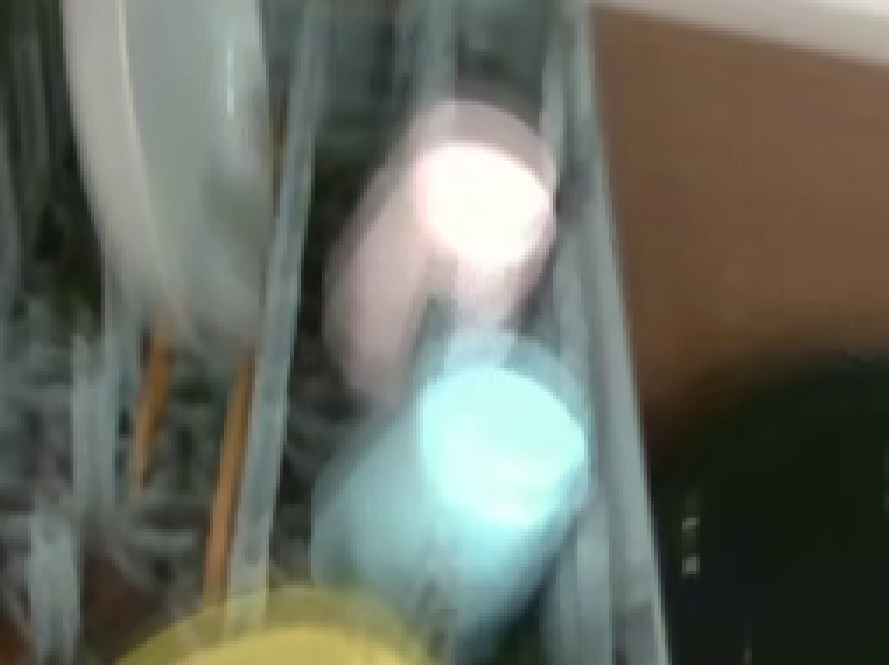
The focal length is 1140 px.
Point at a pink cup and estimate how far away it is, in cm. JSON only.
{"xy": [453, 225], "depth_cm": 38.1}
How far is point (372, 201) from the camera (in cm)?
42.0
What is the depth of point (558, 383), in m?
0.346
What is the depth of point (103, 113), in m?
0.314
